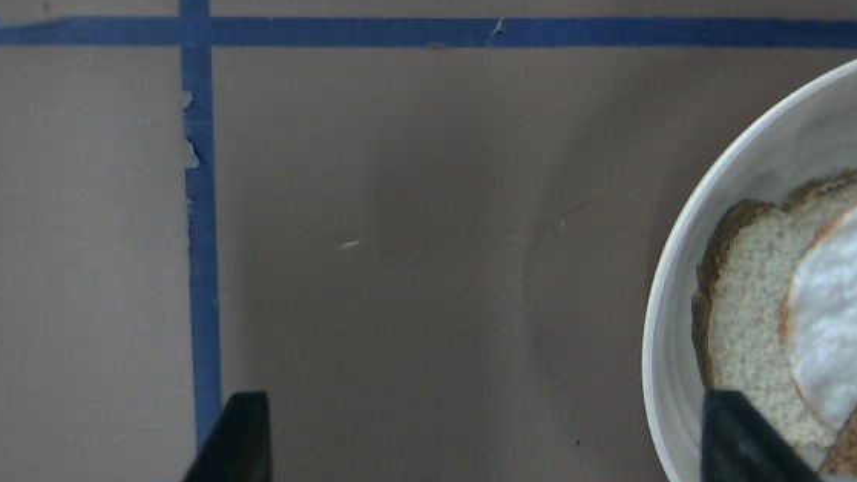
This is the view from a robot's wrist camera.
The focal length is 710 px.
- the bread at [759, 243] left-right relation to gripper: Right
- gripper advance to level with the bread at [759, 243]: 8cm
